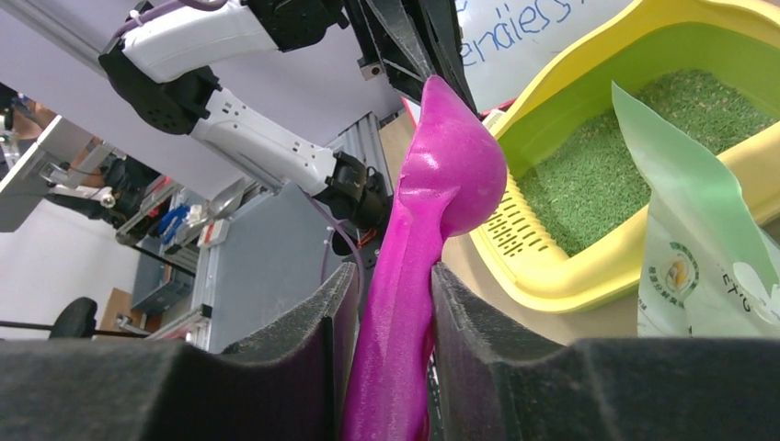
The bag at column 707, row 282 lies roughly 208 mm from the fingertips.
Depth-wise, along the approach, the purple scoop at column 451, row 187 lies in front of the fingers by 30 mm.
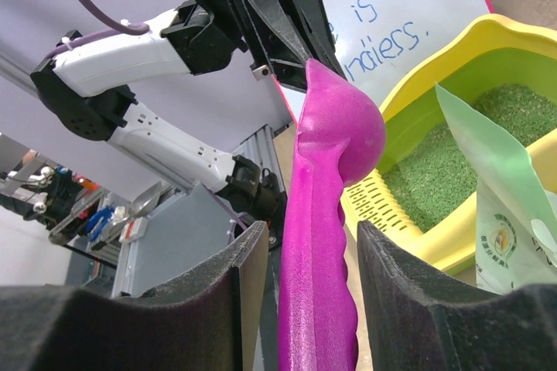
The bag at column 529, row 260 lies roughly 176 mm from the fingertips.
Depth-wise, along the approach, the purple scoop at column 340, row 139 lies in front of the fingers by 40 mm.
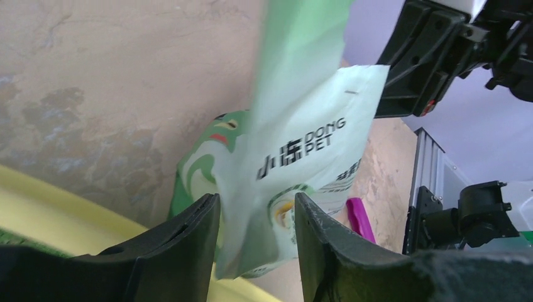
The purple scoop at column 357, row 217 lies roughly 313 mm from the fingertips.
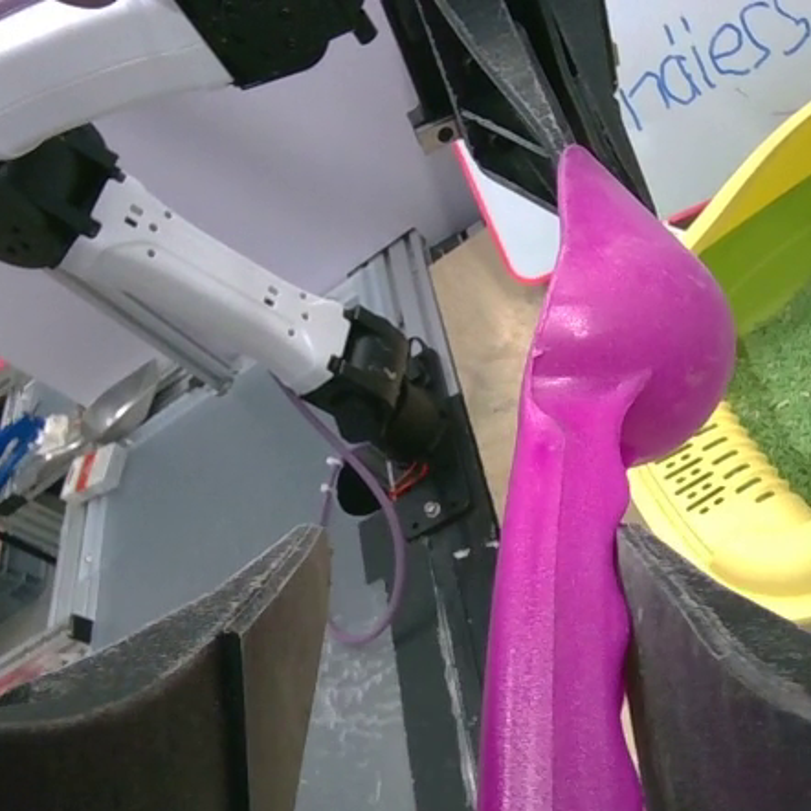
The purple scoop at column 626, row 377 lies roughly 44 mm from the fingertips.
